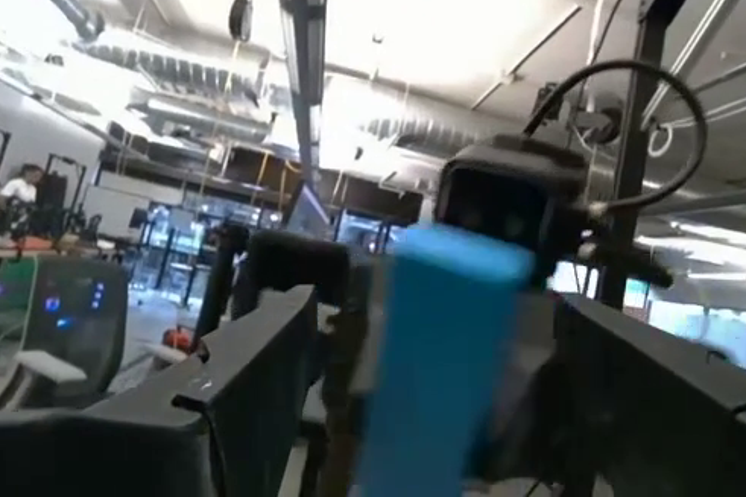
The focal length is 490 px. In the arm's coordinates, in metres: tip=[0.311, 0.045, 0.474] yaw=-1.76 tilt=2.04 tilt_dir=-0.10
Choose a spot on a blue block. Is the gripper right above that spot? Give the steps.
Blue block: at (458, 274)
Spot straight below the gripper: (423, 447)
Offset right in the image ≈ -0.001 m
Offset up in the image ≈ -0.018 m (measured parallel to the ground, though from here the point appears above the landing spot)
Image right, in the arm's axes = (cos(yaw), sin(yaw)) = (cos(-1.76), sin(-1.76)) = (-0.188, -0.982)
Image up, in the arm's axes = (-sin(yaw), cos(yaw)) = (0.982, -0.188)
Move = offset right * image right + offset up * image up = -0.001 * (-0.188, -0.982) + (-0.018) * (0.982, -0.188) = (-0.017, 0.004) m
New position = tip + move = (0.311, 0.045) + (-0.017, 0.004) = (0.294, 0.049) m
Distance to move = sqrt((-0.017)^2 + 0.004^2) = 0.017 m
Lined up (within 0.02 m)? 0.017 < 0.02, so yes
